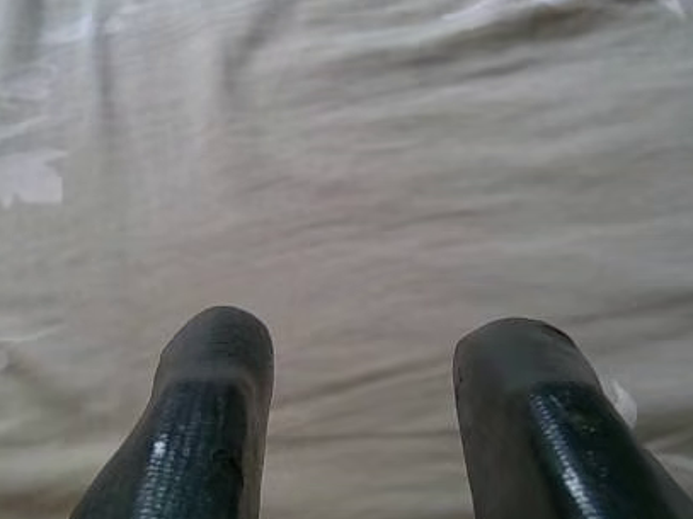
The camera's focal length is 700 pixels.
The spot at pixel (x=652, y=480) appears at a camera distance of 0.061m.
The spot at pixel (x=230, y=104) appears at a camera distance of 0.303m.
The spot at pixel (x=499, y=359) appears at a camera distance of 0.085m.
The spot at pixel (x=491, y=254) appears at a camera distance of 0.245m.
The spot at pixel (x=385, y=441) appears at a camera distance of 0.208m.
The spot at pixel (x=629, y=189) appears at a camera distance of 0.258m.
